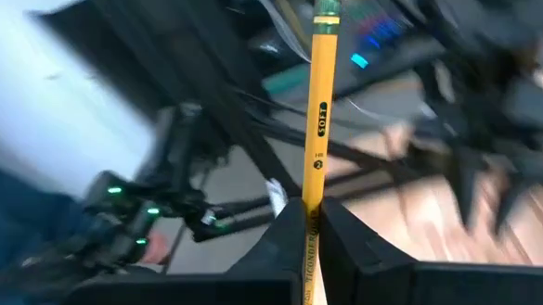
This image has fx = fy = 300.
(1) Are the camera and the spot at 398,123 more than 1.1 m apart? True or false?
Solution: False
(2) Is it the case that the spot at 460,251 is closer to the camera than the spot at 78,120? True or false?
Solution: True
(3) From the camera, how far is the spot at 14,83? In m, please. Answer in a sentence.
Solution: The camera's distance to the spot at 14,83 comes out to 2.42 m.
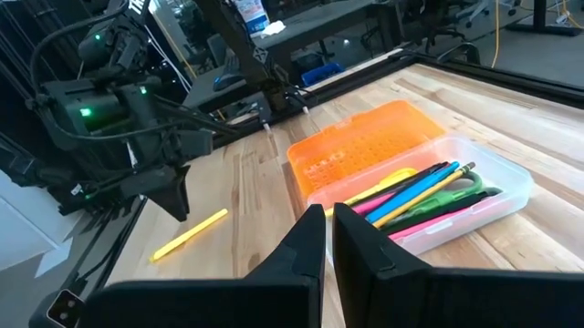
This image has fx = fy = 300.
(4) Are the camera and the spot at 418,141 more than 0.22 m apart? True or false?
Solution: True
(5) Is it the case that the spot at 136,230 is closer to the camera than the spot at 542,39? True or false?
Solution: True
(6) From the camera, how far is the spot at 569,75? In m, please. Answer in a sentence.
Solution: The camera's distance to the spot at 569,75 comes out to 1.99 m.
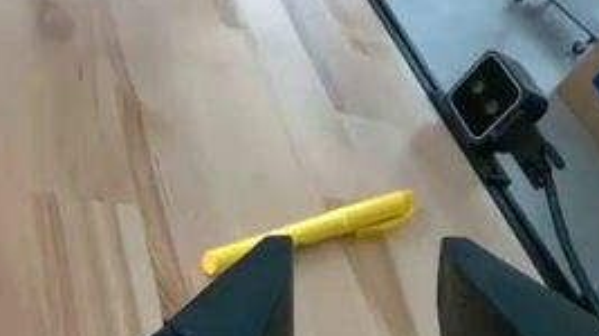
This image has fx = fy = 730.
(7) Are the camera and the spot at 84,312 more than 0.1 m apart? True or false?
Solution: True
(8) Is it the case that the spot at 176,155 is closer to the camera than the spot at 34,254? True or false?
Solution: False
(9) From the camera, how far is the spot at 122,316? In m, please. Answer in a sentence.
Solution: The camera's distance to the spot at 122,316 comes out to 0.24 m.
